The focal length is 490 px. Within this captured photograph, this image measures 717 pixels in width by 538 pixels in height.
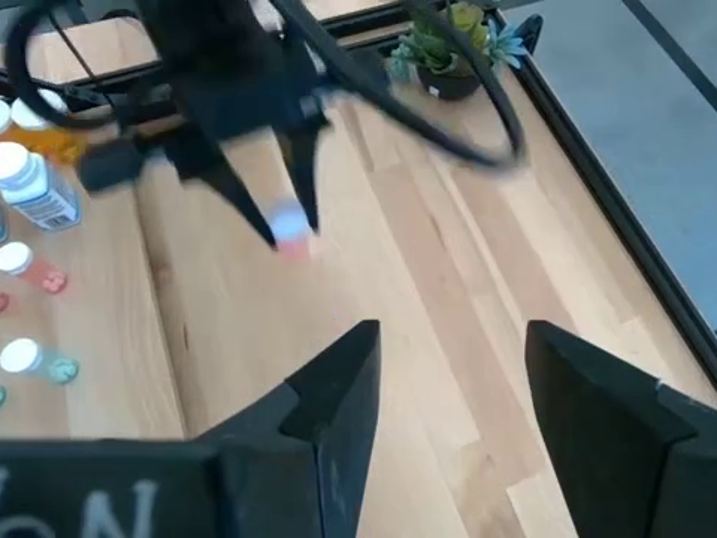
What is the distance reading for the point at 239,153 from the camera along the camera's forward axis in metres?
0.592

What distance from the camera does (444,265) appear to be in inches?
20.67

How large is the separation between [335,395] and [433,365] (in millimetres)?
422

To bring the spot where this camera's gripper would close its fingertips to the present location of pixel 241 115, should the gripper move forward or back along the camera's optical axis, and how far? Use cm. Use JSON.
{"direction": "forward", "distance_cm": 12.4}

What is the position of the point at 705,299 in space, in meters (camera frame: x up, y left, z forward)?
(-0.095, -1.078, 1.390)

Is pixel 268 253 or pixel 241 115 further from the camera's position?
pixel 268 253

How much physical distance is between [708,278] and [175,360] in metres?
1.589

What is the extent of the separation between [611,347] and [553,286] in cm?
8.7

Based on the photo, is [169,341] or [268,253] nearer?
[169,341]

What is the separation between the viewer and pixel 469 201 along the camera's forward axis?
1.824 ft

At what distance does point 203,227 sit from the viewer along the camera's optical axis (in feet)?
1.808

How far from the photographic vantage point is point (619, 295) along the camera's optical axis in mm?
503

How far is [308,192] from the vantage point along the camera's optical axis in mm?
317

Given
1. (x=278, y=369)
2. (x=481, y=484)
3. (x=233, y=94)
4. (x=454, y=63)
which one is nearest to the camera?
(x=233, y=94)

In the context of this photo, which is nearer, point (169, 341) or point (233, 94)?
point (233, 94)

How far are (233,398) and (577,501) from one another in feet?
1.428

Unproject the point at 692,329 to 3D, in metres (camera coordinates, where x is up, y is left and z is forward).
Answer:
(-0.064, -0.351, 0.472)

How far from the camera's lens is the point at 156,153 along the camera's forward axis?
0.266 meters

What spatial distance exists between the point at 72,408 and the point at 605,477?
0.469 metres

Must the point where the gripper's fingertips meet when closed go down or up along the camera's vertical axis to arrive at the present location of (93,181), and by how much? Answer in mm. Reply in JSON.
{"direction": "up", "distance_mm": 62}

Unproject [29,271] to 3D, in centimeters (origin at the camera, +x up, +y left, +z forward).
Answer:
(-0.2, 28.1, 43.4)

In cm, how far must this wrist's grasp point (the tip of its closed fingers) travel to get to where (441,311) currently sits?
40.3

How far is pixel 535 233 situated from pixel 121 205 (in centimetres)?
44.7

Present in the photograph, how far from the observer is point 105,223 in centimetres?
50.6

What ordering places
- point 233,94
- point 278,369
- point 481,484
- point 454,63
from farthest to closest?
point 454,63 > point 278,369 > point 481,484 > point 233,94

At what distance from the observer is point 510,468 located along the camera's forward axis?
43.9 cm

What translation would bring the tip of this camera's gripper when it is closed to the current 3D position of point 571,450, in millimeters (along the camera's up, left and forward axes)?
(-14, -17, -28)
